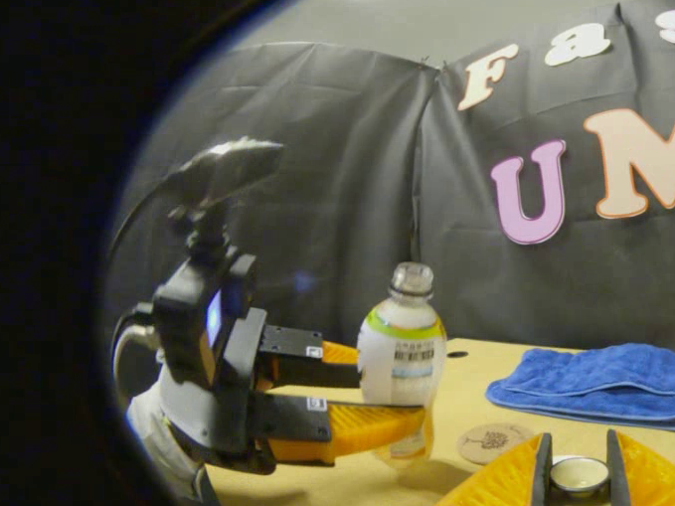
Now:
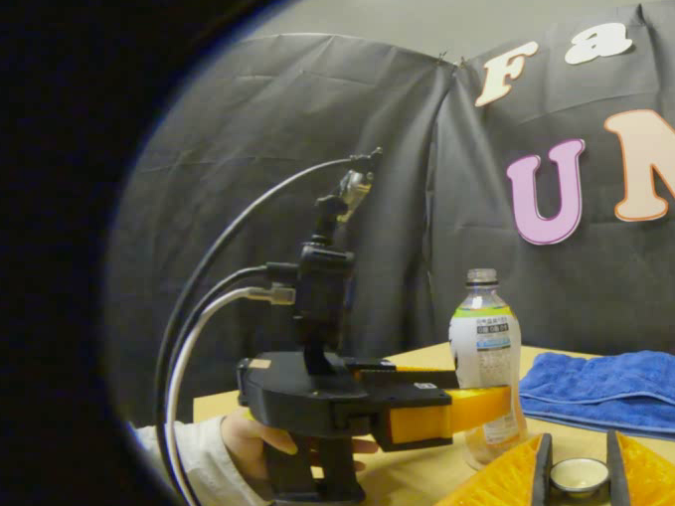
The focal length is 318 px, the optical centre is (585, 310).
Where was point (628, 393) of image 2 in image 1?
[611, 383]
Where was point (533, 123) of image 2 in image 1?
[515, 125]
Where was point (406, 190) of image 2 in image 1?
[392, 195]
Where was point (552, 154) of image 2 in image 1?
[534, 155]
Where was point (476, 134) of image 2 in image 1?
[460, 138]
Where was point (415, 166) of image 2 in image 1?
[400, 172]
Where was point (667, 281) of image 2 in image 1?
[650, 276]
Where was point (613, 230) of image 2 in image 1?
[596, 227]
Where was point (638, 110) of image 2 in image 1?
[617, 109]
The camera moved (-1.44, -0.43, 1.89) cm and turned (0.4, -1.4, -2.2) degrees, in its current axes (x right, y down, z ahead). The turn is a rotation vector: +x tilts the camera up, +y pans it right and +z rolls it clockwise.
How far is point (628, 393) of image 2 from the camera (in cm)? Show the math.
In image 1: (611, 383)
Lens distortion: too large to triangulate
Depth by eye ≈ 39.3 cm
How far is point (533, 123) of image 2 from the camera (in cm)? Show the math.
In image 1: (515, 125)
Lens distortion: too large to triangulate
Depth by eye ≈ 87.1 cm
